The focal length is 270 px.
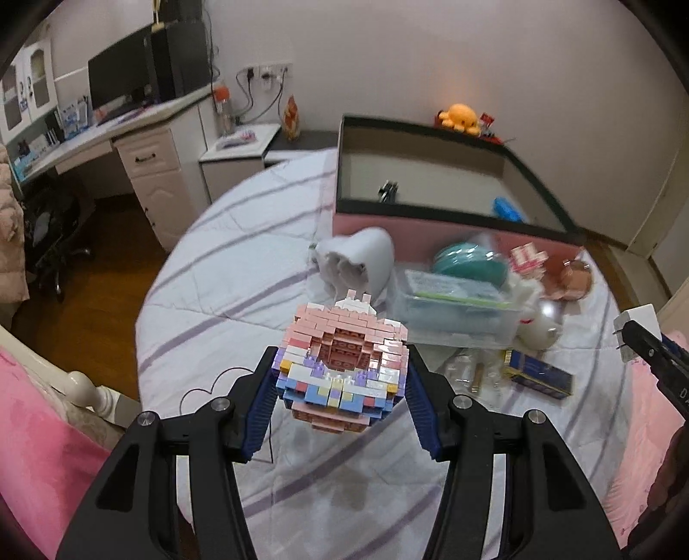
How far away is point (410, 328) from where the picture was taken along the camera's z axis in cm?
15.9

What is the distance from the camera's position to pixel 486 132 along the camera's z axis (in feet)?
3.446

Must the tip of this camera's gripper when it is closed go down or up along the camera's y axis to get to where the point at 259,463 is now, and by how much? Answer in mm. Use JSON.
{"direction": "down", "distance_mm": 71}

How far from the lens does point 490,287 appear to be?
0.552 feet

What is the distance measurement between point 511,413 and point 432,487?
0.261 feet

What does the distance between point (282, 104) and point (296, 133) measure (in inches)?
8.49

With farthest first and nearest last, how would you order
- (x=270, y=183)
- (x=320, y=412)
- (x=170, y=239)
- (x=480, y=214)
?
(x=170, y=239)
(x=270, y=183)
(x=480, y=214)
(x=320, y=412)

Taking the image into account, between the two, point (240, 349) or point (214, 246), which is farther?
point (214, 246)

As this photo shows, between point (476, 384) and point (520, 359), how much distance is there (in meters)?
0.045

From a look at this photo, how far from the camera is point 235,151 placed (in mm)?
968

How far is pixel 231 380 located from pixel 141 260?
1.404 meters

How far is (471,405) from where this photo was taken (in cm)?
7.0

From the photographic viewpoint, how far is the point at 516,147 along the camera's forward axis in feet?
3.832

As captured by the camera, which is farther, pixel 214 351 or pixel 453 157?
pixel 453 157

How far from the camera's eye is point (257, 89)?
100.8 cm

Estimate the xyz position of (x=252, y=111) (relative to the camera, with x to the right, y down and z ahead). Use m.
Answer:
(-0.434, -0.878, 1.104)

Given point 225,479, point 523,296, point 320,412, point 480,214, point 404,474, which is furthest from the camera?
point 480,214

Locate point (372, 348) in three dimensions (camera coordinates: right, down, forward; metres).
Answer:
(0.013, 0.025, 0.101)

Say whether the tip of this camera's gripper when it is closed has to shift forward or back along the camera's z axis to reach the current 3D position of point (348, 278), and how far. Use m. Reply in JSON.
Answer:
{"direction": "forward", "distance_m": 0.061}

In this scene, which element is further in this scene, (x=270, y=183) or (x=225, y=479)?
(x=270, y=183)

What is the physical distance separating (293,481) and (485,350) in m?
0.158

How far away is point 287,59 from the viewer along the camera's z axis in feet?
2.960

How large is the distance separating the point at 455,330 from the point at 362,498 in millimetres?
119

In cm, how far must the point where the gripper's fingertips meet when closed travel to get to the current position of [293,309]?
7.3

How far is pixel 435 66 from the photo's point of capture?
2.947 feet

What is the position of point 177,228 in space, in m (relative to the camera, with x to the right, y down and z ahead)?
(-0.749, -0.257, 1.063)

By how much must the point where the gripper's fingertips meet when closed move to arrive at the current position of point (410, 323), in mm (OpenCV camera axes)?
(45, -10, 28)
